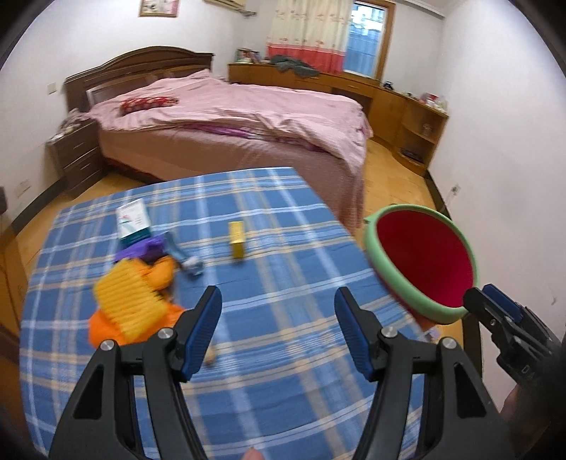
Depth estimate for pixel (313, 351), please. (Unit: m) 0.197 m
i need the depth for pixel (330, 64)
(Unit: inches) 94.9 in
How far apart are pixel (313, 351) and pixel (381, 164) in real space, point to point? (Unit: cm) 231.8 cm
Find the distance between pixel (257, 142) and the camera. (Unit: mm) 859 mm
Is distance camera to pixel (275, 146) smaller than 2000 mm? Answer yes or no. Yes
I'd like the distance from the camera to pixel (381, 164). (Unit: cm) 207.6 cm
